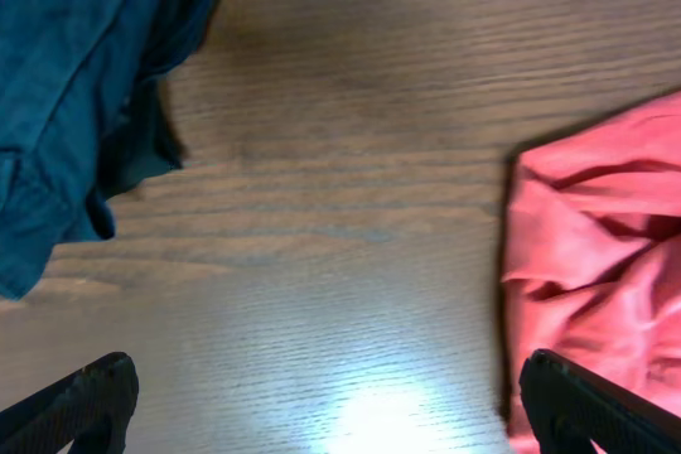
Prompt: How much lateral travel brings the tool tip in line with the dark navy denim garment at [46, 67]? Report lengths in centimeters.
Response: left 11.1 centimeters

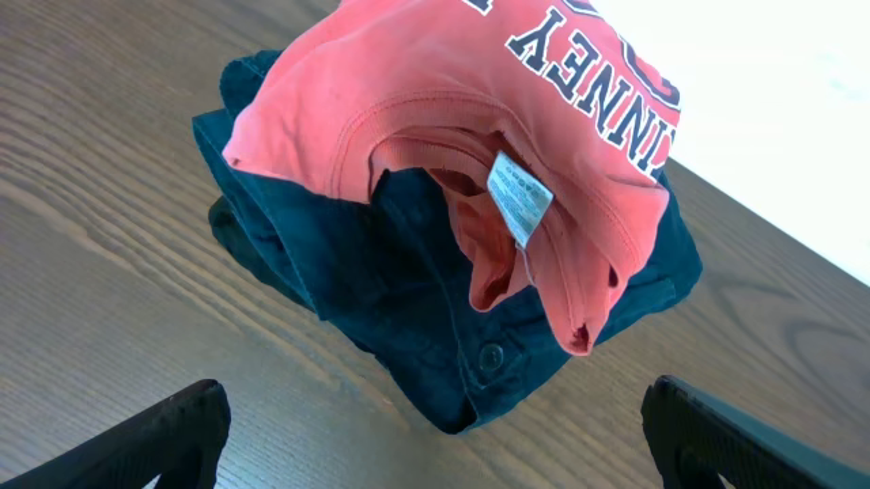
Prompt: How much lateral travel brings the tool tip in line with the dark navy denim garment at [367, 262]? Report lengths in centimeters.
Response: left 3.7 centimeters

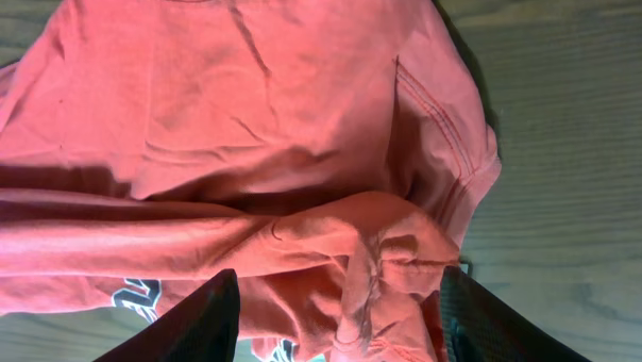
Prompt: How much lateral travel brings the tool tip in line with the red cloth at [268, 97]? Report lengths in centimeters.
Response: left 4.5 centimeters

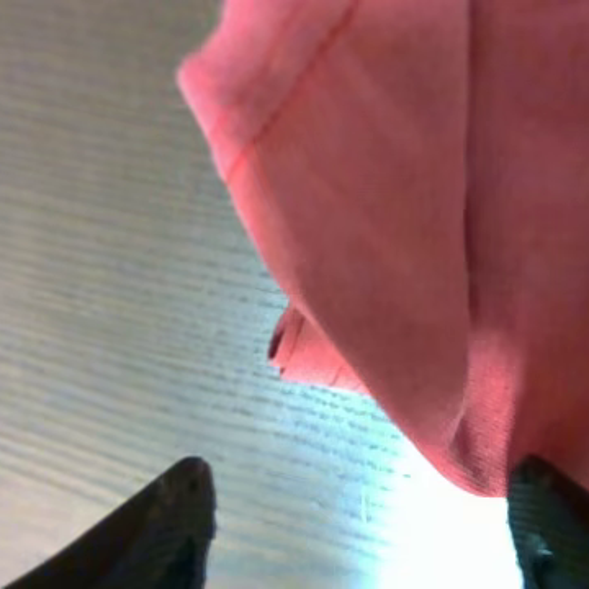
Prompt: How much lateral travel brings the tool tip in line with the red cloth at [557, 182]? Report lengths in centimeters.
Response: right 4.3 centimeters

